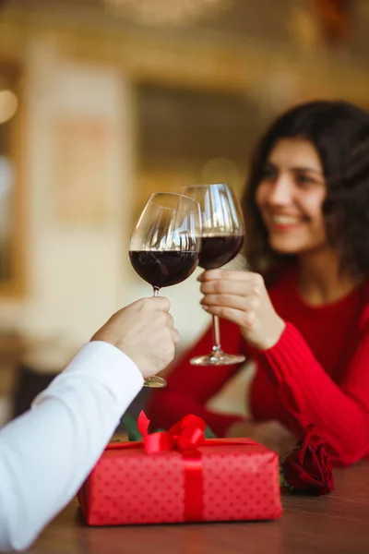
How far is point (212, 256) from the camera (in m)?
1.258
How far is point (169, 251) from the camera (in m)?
1.046
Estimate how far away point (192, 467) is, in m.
0.889
